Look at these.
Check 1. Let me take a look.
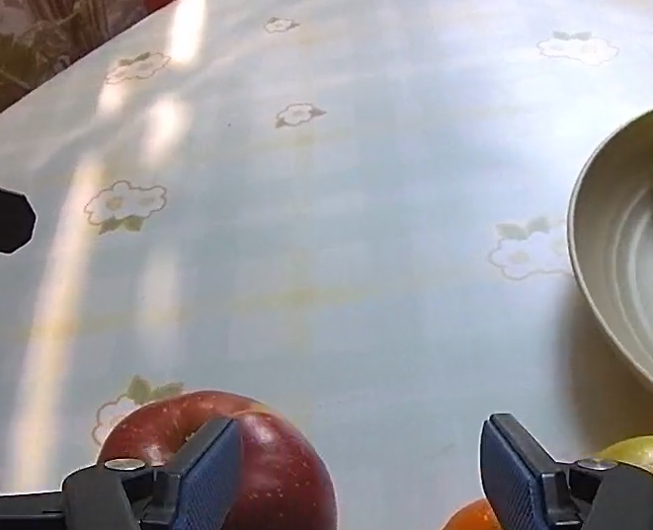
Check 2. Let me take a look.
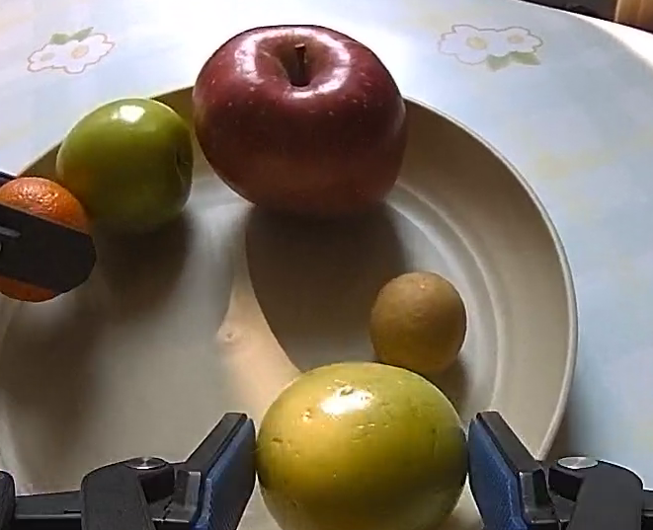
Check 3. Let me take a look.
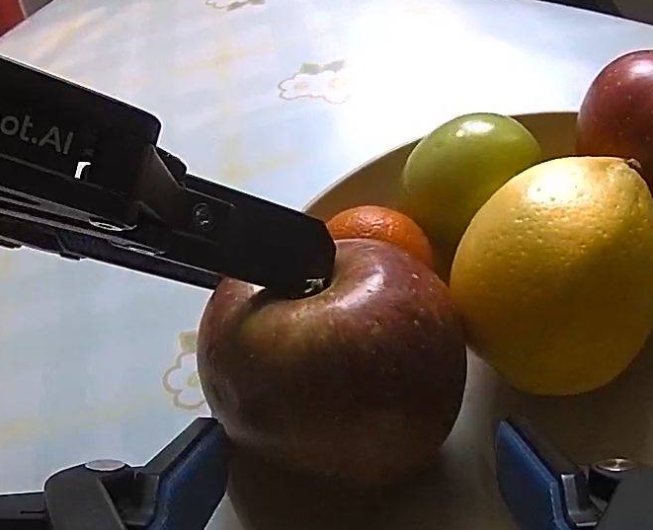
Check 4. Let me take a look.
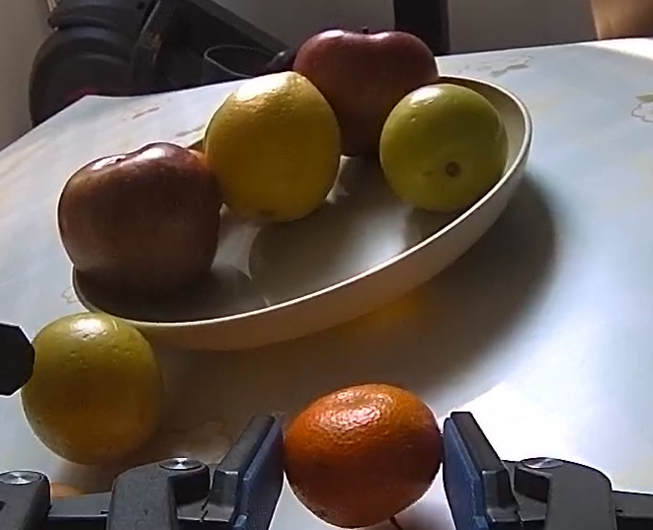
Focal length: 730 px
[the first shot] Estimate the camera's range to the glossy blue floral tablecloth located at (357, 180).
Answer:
35.1 cm
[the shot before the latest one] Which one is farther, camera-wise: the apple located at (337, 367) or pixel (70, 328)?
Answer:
pixel (70, 328)
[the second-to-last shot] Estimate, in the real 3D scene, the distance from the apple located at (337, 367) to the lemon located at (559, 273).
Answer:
5.8 cm
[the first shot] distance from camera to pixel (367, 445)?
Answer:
25.1 cm
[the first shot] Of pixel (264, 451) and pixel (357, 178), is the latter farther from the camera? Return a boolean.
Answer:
true
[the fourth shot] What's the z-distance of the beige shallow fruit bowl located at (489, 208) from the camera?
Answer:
23.6 cm
